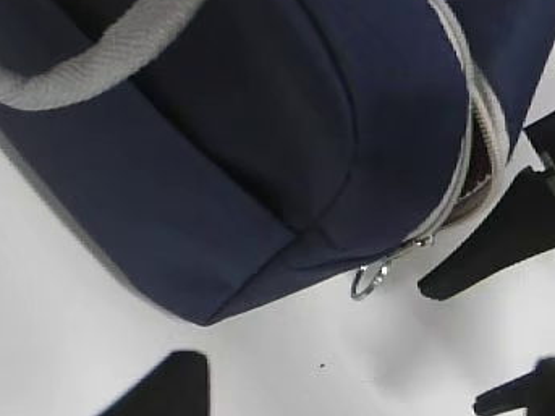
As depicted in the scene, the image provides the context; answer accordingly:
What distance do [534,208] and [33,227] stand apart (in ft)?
0.654

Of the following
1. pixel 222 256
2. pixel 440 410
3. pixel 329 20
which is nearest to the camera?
pixel 329 20

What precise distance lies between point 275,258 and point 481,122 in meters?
0.081

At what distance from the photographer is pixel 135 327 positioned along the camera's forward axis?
1.099 ft

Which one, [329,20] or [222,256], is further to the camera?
[222,256]

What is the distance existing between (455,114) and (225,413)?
19.7cm

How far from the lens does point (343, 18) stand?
16.3 cm

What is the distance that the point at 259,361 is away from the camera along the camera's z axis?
344 mm

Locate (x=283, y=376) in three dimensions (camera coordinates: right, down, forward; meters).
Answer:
(0.003, 0.073, 0.345)

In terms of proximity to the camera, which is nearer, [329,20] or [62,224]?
[329,20]

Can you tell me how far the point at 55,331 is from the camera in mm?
326

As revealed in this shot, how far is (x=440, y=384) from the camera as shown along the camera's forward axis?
14.30 inches

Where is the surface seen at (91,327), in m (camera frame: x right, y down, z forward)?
(-0.074, 0.048, 0.330)

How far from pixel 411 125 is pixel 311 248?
0.058 meters

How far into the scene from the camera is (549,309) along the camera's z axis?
391mm

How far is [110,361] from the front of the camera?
12.93 inches

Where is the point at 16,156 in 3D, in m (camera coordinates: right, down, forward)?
(-0.105, -0.021, 0.339)

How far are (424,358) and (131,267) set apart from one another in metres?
0.142

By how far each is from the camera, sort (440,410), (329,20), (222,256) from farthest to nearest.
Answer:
(440,410)
(222,256)
(329,20)

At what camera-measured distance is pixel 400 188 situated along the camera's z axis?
190 millimetres

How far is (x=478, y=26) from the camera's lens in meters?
0.185

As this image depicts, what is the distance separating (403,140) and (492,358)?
0.743 feet
